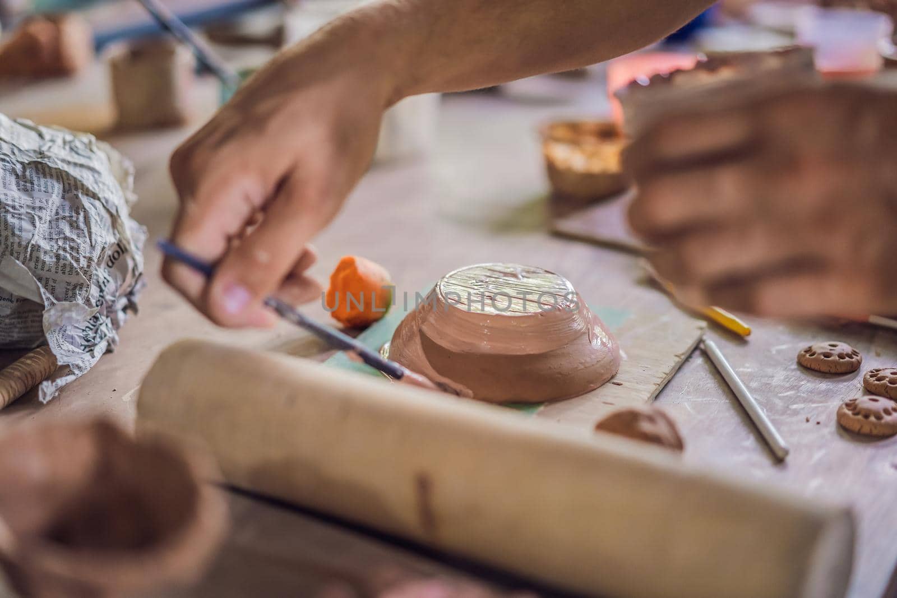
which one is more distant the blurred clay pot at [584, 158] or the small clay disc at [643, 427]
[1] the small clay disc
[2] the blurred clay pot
[2]

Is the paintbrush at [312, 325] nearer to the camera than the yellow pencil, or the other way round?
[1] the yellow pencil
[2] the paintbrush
[2]

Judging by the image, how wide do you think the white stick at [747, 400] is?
0.7 centimeters

